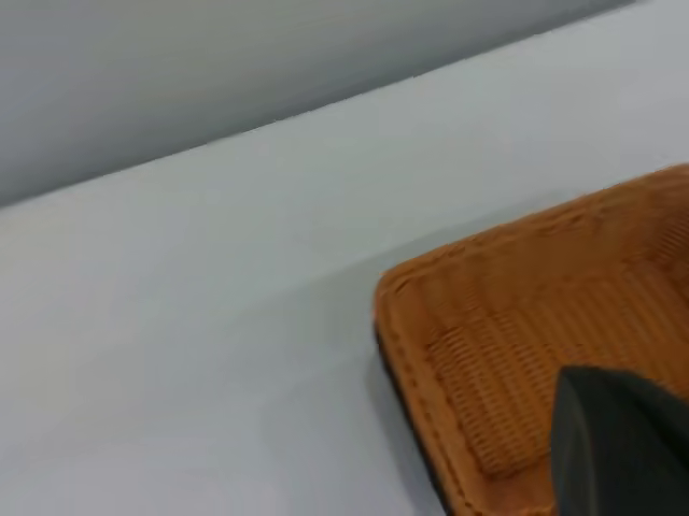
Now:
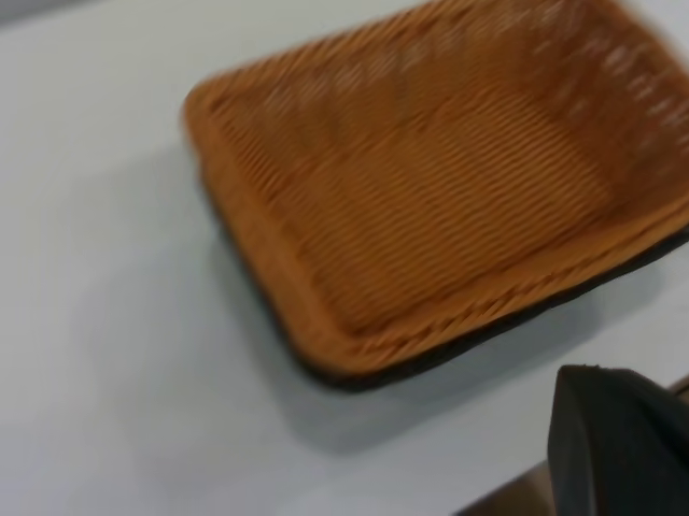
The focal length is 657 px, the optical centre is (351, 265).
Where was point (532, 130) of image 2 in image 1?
[659, 299]
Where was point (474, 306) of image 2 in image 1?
hidden
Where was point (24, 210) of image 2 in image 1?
[224, 321]
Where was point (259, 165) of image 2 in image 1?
[421, 323]
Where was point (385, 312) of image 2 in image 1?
[518, 461]
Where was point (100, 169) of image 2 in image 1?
[282, 288]
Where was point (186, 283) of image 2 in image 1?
[348, 399]
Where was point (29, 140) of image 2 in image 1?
[228, 258]
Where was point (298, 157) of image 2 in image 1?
[451, 314]
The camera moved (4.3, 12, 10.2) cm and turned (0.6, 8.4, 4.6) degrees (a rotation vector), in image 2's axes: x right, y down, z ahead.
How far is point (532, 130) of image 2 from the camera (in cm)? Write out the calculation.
In image 1: (659, 299)
Lens distortion: small
Without the rotation = (659, 299) rotated by (-0.6, -8.4, -4.6) degrees = (550, 284)
Shift in y = 284 - 130 = 154 px
Pixels from centre = 284 - 265 = 19 px
Depth = (focal length * move down - pixels from centre * move ahead) / shift = (657 * 12 - 19 * 10.2) / 154 = (7884 - 193.8) / 154 = 7690.2 / 154 = 49.9 cm
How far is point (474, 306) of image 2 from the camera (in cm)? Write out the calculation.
In image 1: hidden, so can't triangulate
Depth: about 34.6 cm
